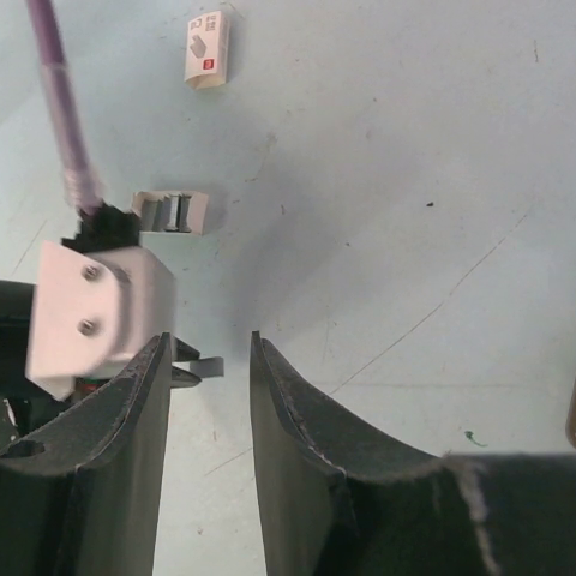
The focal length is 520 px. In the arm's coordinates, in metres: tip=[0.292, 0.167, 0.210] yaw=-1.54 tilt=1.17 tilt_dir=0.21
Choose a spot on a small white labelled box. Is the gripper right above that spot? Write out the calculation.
Small white labelled box: at (208, 30)
Where the gripper would land: (339, 384)
Offset right in the image ≈ -0.079 m
Offset up in the image ≈ 0.273 m
Image right, in the arm's axes = (cos(yaw), sin(yaw)) = (cos(-1.54), sin(-1.54)) = (0.031, -1.000)
Image up, in the arm's axes = (-sin(yaw), cos(yaw)) = (1.000, 0.031)
Move = offset right × image right + offset up × image up = -0.079 × (0.031, -1.000) + 0.273 × (1.000, 0.031) = (0.271, 0.087) m
New position = tip + move = (0.292, 0.167) + (0.271, 0.087) = (0.563, 0.254) m
Distance to move = √(0.271² + 0.087²) = 0.285 m
Lined up (within 0.02 m)? 0.285 ≥ 0.02, so no
